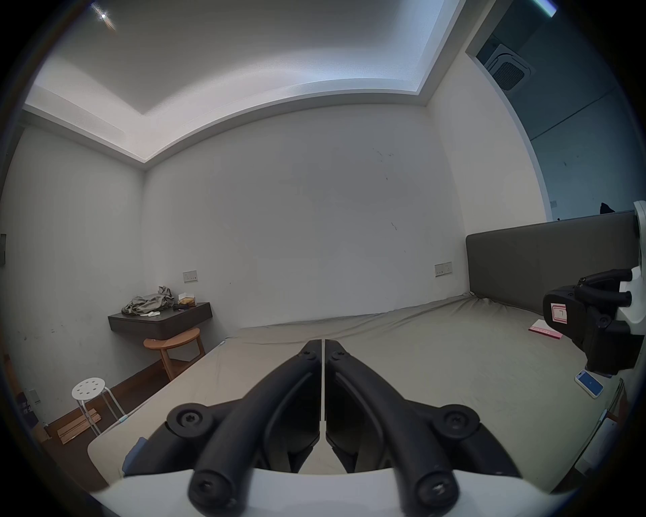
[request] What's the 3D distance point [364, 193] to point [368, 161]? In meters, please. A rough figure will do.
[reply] 0.29 meters
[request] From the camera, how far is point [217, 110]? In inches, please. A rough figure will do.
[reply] It's roughly 53 inches from the lens.
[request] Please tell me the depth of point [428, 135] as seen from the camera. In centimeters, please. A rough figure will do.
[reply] It's roughly 135 centimeters from the lens.
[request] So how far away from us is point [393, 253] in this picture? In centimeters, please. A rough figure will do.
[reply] Roughly 139 centimeters.
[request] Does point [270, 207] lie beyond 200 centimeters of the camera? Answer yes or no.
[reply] no
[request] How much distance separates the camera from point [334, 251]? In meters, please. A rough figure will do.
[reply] About 1.41 meters from the camera.
